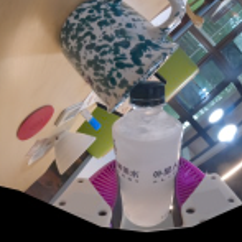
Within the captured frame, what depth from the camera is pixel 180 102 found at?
2567 mm

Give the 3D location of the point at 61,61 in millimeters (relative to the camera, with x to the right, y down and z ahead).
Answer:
(-79, -71, 162)

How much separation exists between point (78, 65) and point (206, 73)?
267.2cm

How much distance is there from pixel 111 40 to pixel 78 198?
0.380 ft

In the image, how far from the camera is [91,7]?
0.094 m

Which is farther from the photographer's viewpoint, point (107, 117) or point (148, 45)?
point (107, 117)

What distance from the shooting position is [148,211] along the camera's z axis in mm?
115

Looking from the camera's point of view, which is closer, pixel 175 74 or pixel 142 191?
pixel 142 191

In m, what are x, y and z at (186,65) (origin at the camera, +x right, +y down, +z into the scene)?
(0.475, -0.406, 0.916)

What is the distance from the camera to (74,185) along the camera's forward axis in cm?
9.6

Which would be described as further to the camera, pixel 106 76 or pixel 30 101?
pixel 30 101

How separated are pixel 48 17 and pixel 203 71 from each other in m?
2.690

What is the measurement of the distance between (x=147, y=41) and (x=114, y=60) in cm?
2.8

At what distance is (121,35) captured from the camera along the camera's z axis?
96mm

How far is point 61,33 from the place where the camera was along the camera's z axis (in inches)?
4.39

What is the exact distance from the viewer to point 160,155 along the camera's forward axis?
8.9cm

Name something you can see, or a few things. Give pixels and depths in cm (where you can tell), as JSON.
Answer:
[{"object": "cream tabletop", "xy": [20, 0]}, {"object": "white enamel mug", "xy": [116, 40], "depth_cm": 9.7}, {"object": "clear plastic water bottle", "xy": [145, 165]}]

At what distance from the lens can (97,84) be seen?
0.389 ft
